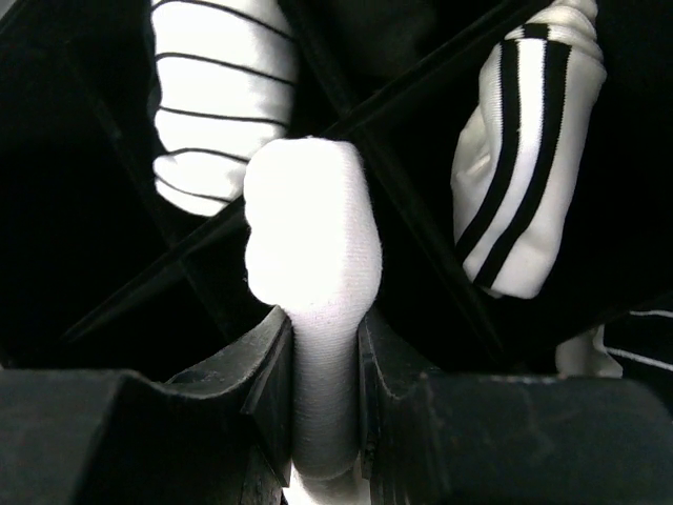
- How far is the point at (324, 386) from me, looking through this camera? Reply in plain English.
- The image puts the point at (324, 386) at a depth of 5 in.
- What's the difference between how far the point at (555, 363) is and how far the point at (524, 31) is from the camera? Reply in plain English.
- Measured from the camera, the point at (555, 363) sits behind the point at (524, 31) by 2 in.
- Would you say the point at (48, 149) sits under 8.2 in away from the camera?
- yes
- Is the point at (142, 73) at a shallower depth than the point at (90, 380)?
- no
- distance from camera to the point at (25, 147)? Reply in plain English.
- The point at (25, 147) has a depth from the camera of 6 in.
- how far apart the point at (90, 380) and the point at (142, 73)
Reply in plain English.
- distance from the point at (90, 380) to the point at (142, 73) is roughly 6 in
